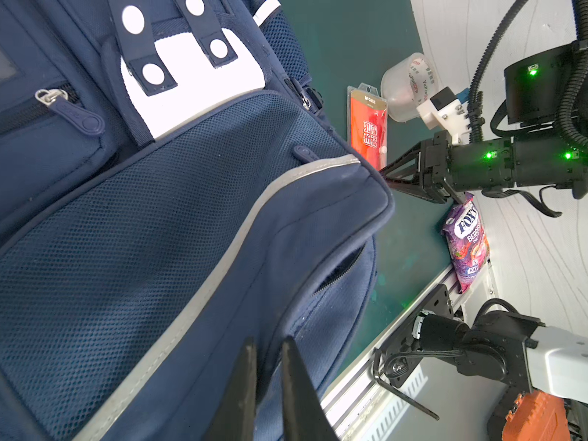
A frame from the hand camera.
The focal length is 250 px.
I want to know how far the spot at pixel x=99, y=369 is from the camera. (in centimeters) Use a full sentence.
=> The z-distance from the camera to the spot at pixel x=99, y=369 is 10.9 cm.
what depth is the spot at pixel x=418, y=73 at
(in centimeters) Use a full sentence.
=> The distance between the camera and the spot at pixel x=418, y=73 comes out to 42.3 cm.
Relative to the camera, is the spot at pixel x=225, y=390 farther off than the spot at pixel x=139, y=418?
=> nope
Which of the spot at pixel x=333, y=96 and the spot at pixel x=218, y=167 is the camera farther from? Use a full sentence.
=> Comparing the spot at pixel x=333, y=96 with the spot at pixel x=218, y=167, the object at greater depth is the spot at pixel x=333, y=96.
